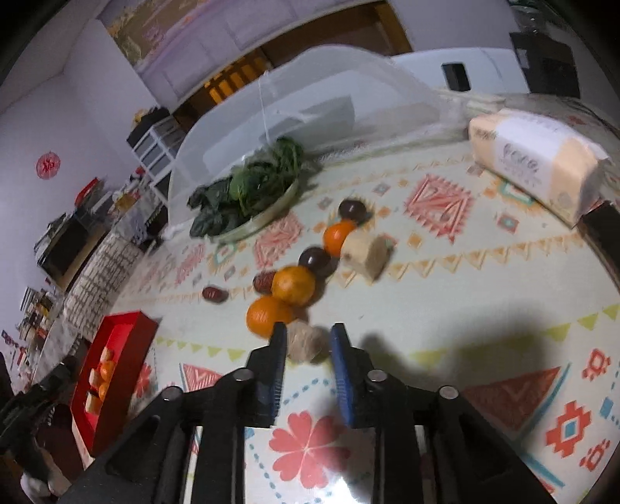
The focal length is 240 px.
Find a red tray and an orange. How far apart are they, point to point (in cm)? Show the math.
Red tray: at (130, 343), depth ≈ 24.0 cm
Orange: at (267, 310), depth ≈ 15.9 cm
Gap in the image plane ≈ 21.9 cm
Depth gap = 24.0 - 15.9 = 8.1 cm
Straight-line distance = √(gap in the image plane² + depth gap²) = √(21.9² + 8.1²) = 23.3 cm
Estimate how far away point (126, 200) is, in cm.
126.3
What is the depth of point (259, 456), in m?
0.119
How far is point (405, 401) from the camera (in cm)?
6.4
